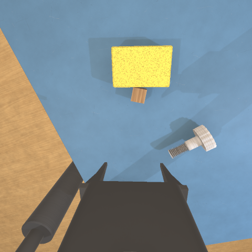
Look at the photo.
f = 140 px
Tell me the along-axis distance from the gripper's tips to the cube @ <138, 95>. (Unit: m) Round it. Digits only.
0.11

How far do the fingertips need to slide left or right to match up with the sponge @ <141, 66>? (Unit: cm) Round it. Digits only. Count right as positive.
+1

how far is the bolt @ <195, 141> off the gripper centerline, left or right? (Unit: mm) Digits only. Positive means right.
+117

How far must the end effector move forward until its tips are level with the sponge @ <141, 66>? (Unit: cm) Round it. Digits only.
10

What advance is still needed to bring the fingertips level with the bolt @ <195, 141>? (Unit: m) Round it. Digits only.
0.10

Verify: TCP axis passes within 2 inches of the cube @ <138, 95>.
No

